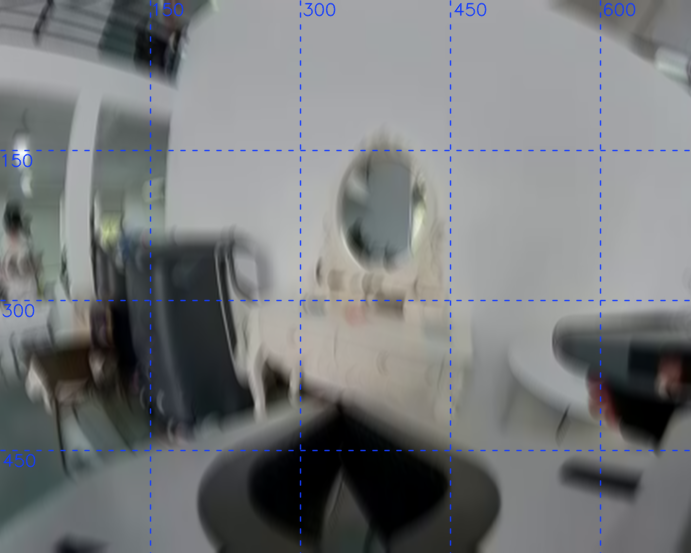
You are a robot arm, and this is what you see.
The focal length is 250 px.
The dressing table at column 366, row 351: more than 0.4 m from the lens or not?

Yes.

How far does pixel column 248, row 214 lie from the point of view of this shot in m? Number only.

1.61

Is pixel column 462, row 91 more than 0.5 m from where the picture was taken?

Yes.

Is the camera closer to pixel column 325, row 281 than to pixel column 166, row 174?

Yes.

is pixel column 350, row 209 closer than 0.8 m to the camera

No.

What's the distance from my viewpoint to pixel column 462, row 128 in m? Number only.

0.98

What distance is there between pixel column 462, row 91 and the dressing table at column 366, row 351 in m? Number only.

1.24

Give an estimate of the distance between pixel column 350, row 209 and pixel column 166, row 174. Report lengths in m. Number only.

2.19

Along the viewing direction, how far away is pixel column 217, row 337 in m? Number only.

1.15

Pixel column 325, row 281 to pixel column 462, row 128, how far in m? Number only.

0.99

